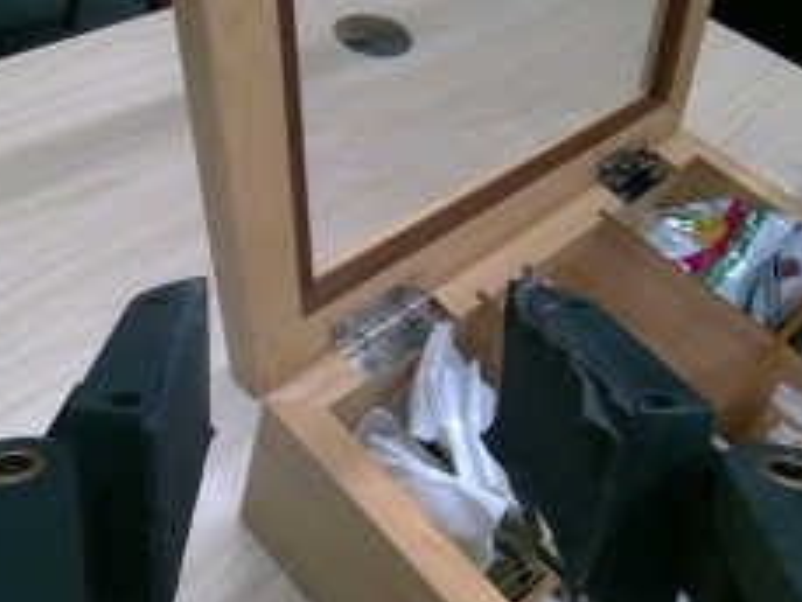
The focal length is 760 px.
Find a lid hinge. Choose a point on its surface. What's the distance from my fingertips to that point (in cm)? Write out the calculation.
Where the fingertips would meet: at (358, 355), depth ≈ 11.4 cm
Lid hinge: at (383, 330), depth ≈ 22.3 cm
Forward = object depth − fingertip depth = 22.3 − 11.4 = 10.9 cm
Right of the fingertips ≈ 1.6 cm
Down from the fingertips ≈ 0.0 cm
Distance = √(forward² + right² + down²) = √(10.9² + 1.6² + 0.0²) = 11.0 cm
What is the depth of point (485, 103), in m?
0.234
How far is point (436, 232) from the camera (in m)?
0.231
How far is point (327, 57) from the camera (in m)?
0.185
